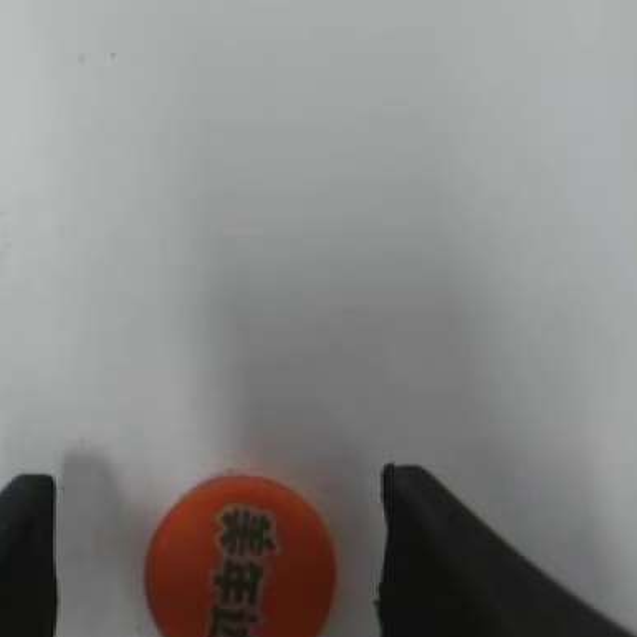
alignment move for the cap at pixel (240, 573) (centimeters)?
0.3 right; 0.2 down
